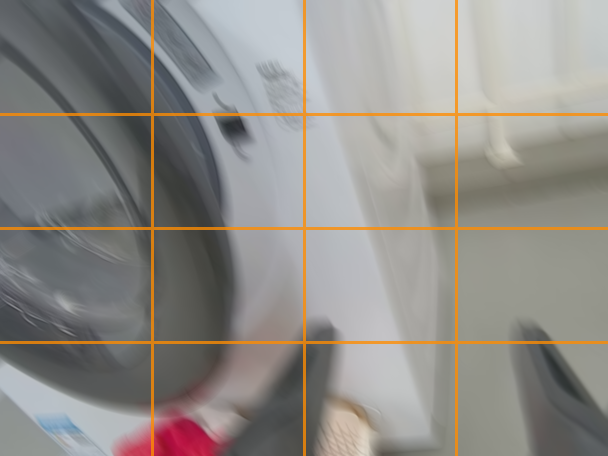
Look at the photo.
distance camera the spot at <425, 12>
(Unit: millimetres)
Roughly 1119 mm.
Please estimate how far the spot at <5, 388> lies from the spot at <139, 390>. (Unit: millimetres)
Roughly 298 mm.
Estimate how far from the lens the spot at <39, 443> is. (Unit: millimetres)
Roughly 900 mm.
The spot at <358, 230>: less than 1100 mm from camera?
Yes.
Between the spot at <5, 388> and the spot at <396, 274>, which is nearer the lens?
The spot at <396, 274>.
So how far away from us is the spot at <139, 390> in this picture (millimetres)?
Roughly 520 mm.
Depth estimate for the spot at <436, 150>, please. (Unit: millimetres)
Roughly 1264 mm.
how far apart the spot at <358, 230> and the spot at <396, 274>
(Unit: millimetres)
Roughly 96 mm.
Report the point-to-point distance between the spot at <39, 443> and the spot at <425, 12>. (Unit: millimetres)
Roughly 1237 mm.
